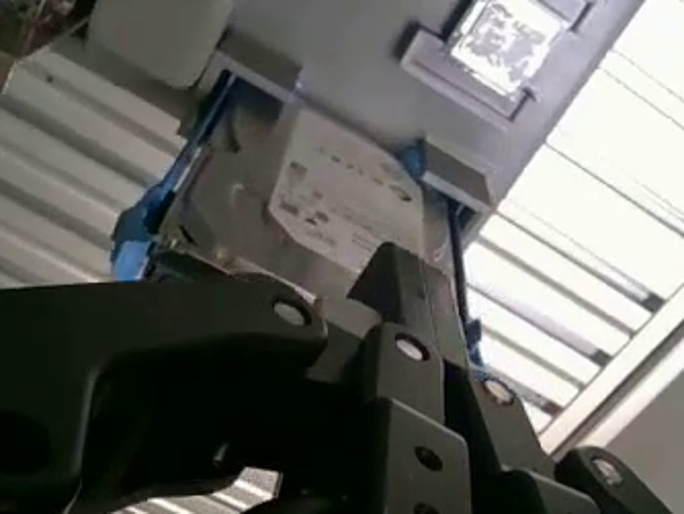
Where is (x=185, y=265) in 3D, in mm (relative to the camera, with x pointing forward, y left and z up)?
(223, 42, -3)

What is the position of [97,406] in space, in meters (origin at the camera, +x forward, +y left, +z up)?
(0.087, 0.026, -0.016)

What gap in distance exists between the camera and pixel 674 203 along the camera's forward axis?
374mm

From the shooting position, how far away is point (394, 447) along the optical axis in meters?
0.087

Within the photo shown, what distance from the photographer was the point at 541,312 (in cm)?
40.5

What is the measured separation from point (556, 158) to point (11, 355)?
0.319 metres

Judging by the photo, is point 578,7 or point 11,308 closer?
point 11,308

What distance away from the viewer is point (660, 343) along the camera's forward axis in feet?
1.351

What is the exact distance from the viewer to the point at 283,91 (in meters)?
0.314

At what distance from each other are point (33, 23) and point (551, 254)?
24.6 cm

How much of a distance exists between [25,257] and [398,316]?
31.6cm

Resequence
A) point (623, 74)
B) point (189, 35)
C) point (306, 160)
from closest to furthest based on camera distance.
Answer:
point (189, 35) < point (306, 160) < point (623, 74)

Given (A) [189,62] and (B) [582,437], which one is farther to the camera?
(B) [582,437]

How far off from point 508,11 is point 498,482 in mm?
257

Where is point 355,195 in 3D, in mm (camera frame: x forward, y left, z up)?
(298, -5, 22)

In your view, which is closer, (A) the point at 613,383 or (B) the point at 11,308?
(B) the point at 11,308

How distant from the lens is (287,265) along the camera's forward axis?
0.238m

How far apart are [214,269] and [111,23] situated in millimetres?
67

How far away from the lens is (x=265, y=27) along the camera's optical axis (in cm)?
33.8

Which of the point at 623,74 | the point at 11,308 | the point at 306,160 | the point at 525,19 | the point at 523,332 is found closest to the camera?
the point at 11,308

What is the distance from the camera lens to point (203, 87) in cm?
31.5

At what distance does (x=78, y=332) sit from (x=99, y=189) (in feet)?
1.021

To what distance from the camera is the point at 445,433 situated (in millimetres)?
96
